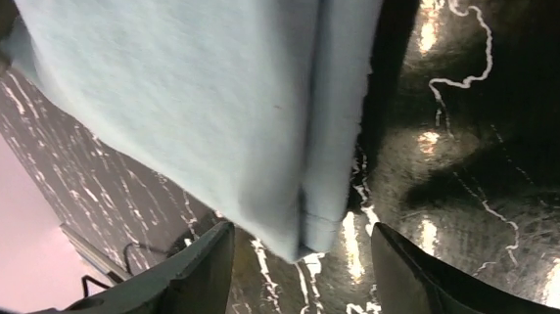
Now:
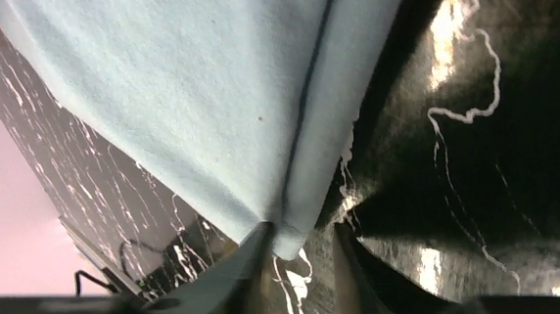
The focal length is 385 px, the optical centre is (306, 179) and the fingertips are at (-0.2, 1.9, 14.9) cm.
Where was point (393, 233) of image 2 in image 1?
[402, 198]
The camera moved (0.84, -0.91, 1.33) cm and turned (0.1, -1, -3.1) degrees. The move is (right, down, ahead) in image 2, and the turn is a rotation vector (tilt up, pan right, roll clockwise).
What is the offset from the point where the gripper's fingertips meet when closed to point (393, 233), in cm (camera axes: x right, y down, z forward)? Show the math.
In image 1: (402, 198)
Lens distortion: small
Without the rotation = (402, 198) rotated by (-0.1, 1, 3.1) degrees = (408, 204)
Parallax in y = 204 − 233 = -29 px
Pixels from centre = 204 − 179 = 25 px
Depth = (focal length × move down − pixels from centre × move ahead) / parallax = (385 × (-0.91) − 25 × 1.33) / (-29) = (-350.35 − 33.25) / (-29) = -383.6 / (-29) = 13.2 cm
Right of the camera = (x − centre x) × depth / focal length = (393 − 306) × 13.2 / 385 = 3.0 cm
Down from the camera = (y − centre y) × depth / focal length = (233 − 179) × 13.2 / 385 = 1.9 cm
From the fingertips = (right, down, depth) − fingertips = (3.0, 1.9, 13.2) − (-0.2, 1.9, 14.9) = (3.2, 0.0, -1.7) cm
Would the fingertips close on that exact spot? maybe
